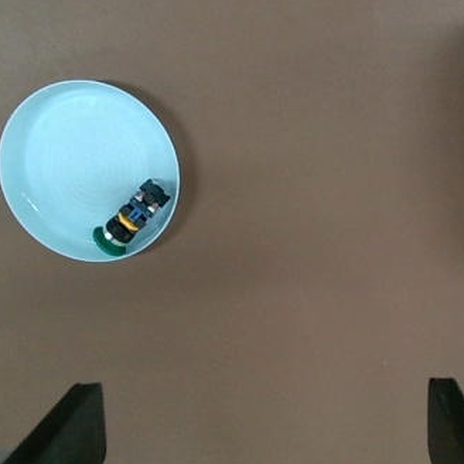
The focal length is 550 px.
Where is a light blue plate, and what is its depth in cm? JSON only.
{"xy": [81, 145], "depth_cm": 55.8}
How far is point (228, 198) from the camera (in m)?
0.563
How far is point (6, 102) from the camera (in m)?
0.555
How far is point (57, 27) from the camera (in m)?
0.535
